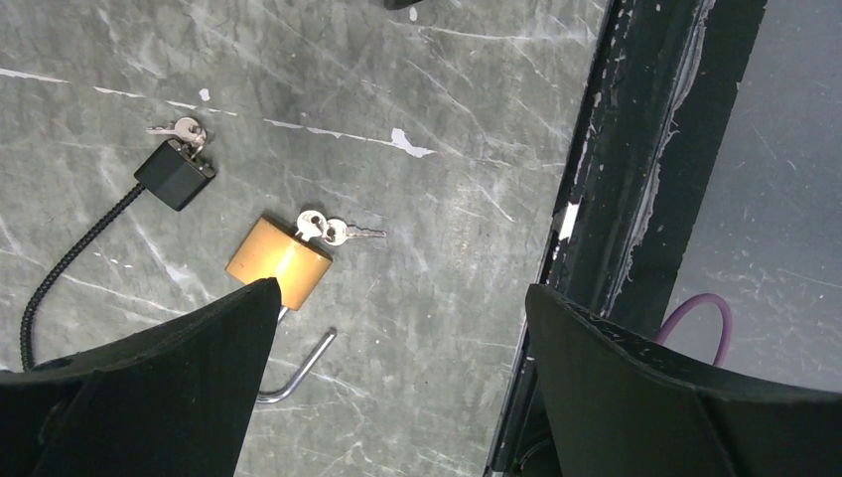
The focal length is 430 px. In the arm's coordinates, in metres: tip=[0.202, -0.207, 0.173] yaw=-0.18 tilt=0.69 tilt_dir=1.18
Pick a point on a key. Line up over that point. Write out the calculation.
Key: pixel (341, 231)
Spot straight below the gripper: (371, 217)
Gap right in the image ≈ -0.023 m
Gap up in the image ≈ -0.009 m
Image right, in the arm's axes = (cos(yaw), sin(yaw)) = (cos(-0.18), sin(-0.18)) = (0.984, -0.179)
Image up, in the arm's axes = (-sin(yaw), cos(yaw)) = (0.179, 0.984)
Move = gap right * image right + gap up * image up = -0.023 * (0.984, -0.179) + (-0.009) * (0.179, 0.984) = (-0.024, -0.005) m
Goal = tip + move = (0.202, -0.207) + (-0.024, -0.005) = (0.178, -0.212) m
Length of the move = sqrt((-0.024)^2 + (-0.005)^2) = 0.025 m
Lined up already (within 0.02 m)? 0.025 >= 0.02, so no
